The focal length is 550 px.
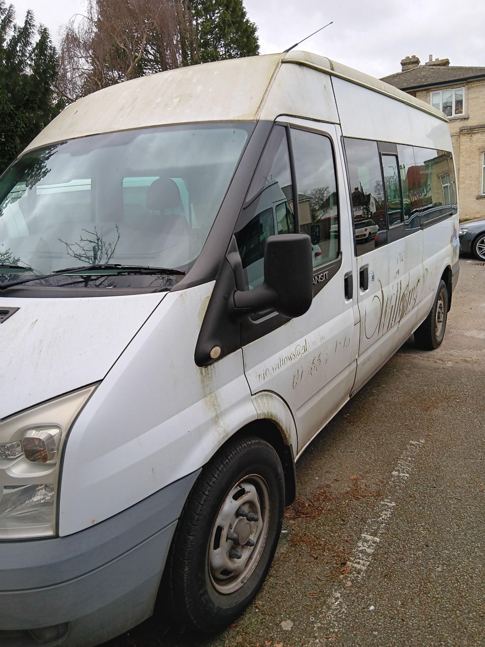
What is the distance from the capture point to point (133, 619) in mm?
1906

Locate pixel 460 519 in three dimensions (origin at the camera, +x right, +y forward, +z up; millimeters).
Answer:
(1260, 3154, -1130)

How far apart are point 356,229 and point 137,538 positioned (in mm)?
2430

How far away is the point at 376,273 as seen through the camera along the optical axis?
389cm

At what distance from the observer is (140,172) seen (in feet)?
8.45

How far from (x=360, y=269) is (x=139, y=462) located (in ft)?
7.37

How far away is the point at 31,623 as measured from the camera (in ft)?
5.50

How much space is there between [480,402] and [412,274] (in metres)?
1.29

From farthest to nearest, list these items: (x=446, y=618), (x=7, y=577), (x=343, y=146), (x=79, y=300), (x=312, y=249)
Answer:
(x=343, y=146)
(x=312, y=249)
(x=446, y=618)
(x=79, y=300)
(x=7, y=577)

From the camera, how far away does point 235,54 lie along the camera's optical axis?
28.6 metres

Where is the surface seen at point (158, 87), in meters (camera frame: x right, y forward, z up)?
(-0.45, 2.91, 1.26)

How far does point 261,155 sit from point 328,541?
204 cm

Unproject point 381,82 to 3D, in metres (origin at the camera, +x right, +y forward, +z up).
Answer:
(1.09, 4.29, 1.89)

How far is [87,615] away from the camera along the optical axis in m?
1.75

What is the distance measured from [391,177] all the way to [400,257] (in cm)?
66

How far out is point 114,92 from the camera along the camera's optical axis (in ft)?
10.2

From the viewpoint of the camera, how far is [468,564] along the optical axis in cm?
276

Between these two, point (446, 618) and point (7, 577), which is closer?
point (7, 577)

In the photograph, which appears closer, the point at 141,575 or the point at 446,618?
the point at 141,575

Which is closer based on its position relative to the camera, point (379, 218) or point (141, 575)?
point (141, 575)

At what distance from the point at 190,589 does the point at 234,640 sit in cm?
47

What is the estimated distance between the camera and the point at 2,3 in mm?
9102

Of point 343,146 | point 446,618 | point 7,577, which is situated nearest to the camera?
point 7,577
